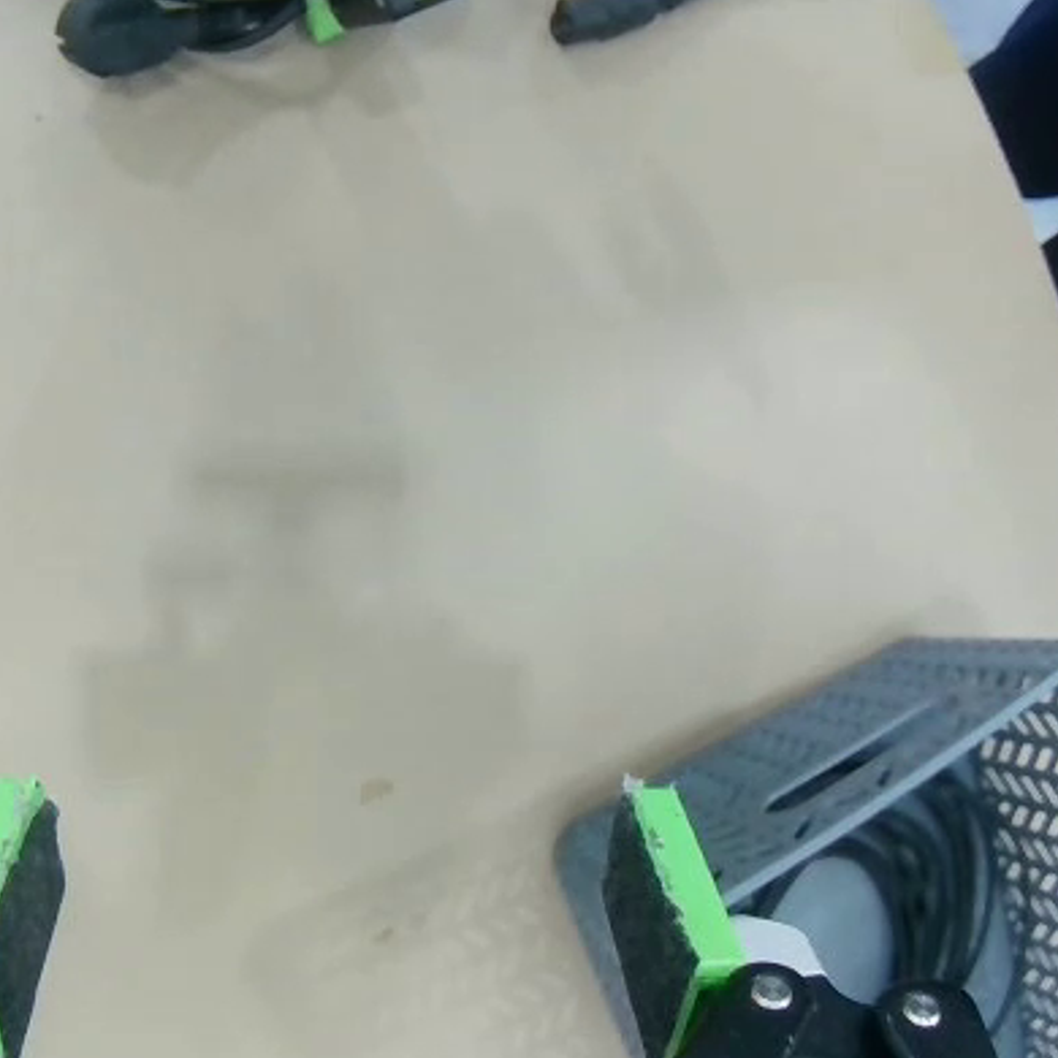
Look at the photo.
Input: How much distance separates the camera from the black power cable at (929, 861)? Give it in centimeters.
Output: 39.3
